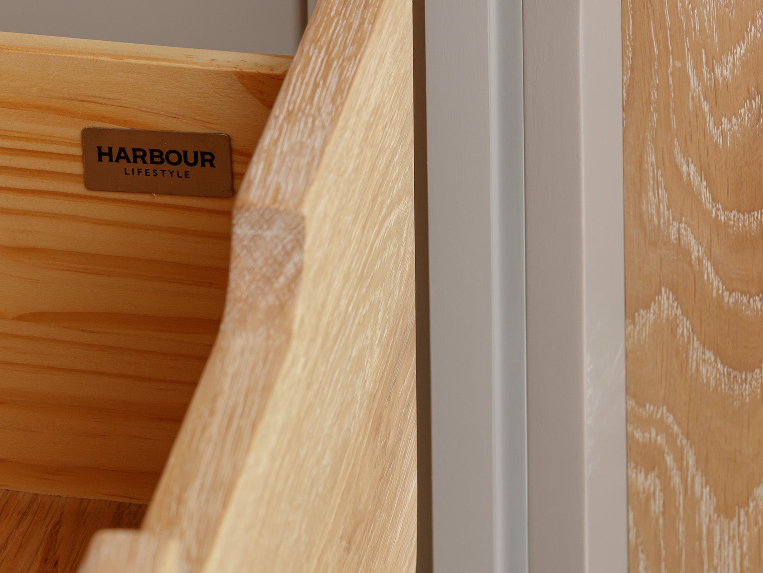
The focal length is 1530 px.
As the crow flies, the rectangular nameplate seen at (156, 163) to the surface at (106, 458) is 4.5 inches.
Subtracting the depth of the rectangular nameplate seen at (156, 163) from that of the surface at (684, 355) gives 6.4 inches.
The camera sees the surface at (106, 458) at a depth of 21.2 inches.
